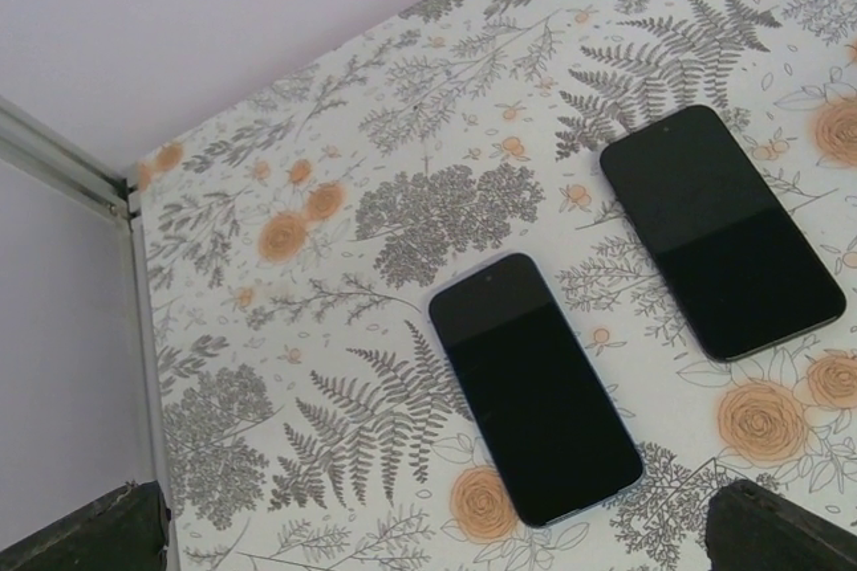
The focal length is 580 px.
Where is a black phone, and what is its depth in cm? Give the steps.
Pixel: (751, 285)
Opposite edges: (658, 268), (778, 200)
Size in the image = sqrt((778 - 658)**2 + (268 - 200)**2) = 138 px
True size ~ 7.3 cm
Distance from the camera = focal length * true size / size in the image = 580 * 7.3 / 138 = 30.7 cm
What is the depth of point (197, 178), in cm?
47.8
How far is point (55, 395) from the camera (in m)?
0.404
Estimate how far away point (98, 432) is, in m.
0.422
